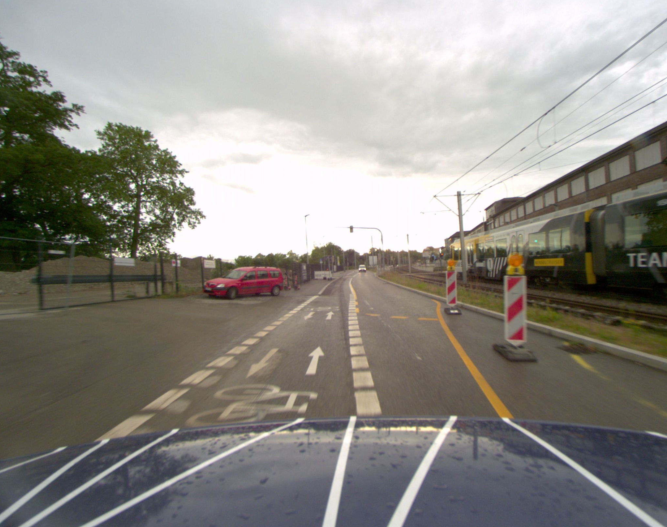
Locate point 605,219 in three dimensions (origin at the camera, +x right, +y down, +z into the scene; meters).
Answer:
(10.26, -1.67, 10.47)

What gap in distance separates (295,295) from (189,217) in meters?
30.7

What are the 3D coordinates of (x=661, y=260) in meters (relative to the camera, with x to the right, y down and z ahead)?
(9.91, -0.10, 8.24)

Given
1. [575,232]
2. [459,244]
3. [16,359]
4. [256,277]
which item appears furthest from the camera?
[459,244]

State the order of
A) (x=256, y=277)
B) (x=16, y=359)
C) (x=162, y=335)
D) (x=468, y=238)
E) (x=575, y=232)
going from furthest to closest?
(x=468, y=238), (x=256, y=277), (x=575, y=232), (x=162, y=335), (x=16, y=359)

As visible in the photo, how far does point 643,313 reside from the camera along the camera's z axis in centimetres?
697

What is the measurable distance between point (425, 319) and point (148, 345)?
22.3 ft

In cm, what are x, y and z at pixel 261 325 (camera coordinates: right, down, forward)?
(-210, 185, 897)

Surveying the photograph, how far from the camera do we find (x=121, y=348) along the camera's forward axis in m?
6.58

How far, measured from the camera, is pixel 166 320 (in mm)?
9632

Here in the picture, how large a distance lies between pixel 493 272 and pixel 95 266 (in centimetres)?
3344

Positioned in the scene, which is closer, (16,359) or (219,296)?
(16,359)

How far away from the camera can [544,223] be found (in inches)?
544

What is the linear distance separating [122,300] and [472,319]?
13.9 meters

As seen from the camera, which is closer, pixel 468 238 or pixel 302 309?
pixel 302 309

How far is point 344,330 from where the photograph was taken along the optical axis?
7.75 m

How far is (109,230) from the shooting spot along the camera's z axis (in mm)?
39753

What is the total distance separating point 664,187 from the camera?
840 centimetres

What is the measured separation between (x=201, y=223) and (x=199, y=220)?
0.58 m

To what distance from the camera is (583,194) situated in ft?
147

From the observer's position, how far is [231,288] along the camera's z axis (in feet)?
48.2

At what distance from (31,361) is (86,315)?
14.6 feet
